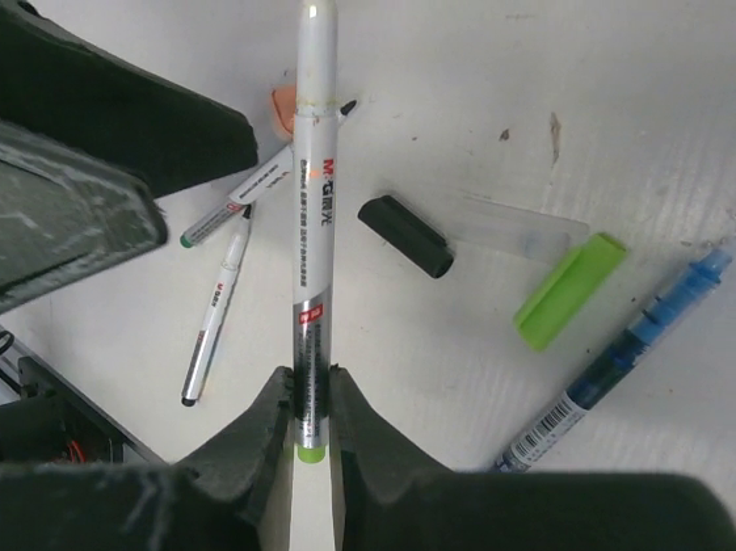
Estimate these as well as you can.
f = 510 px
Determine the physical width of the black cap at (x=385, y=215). 0.6in
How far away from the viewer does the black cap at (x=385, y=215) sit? 7.7in
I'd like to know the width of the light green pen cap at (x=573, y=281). 0.5in
